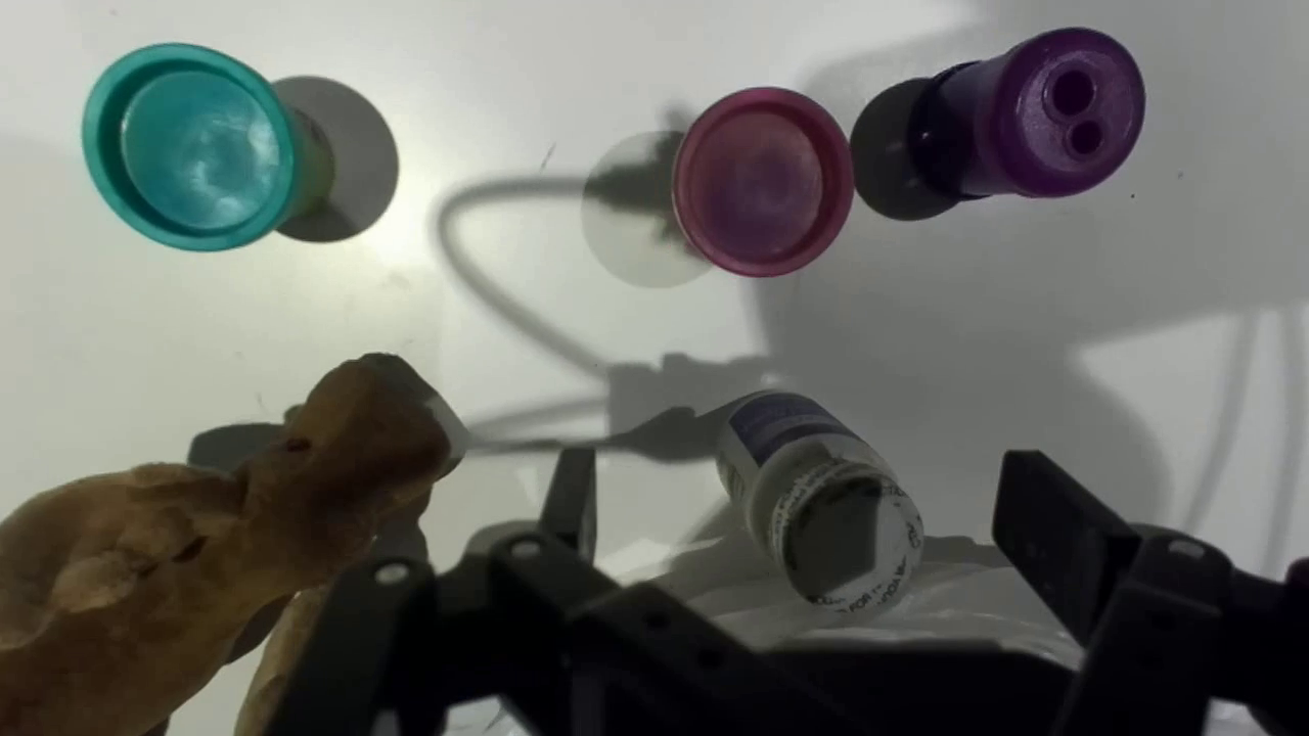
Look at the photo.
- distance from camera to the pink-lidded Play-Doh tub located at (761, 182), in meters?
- 0.210m
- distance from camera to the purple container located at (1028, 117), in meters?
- 0.207m
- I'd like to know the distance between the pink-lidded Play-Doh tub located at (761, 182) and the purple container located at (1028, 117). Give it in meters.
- 0.075m
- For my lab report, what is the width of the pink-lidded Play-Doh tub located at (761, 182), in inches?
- 2.0in
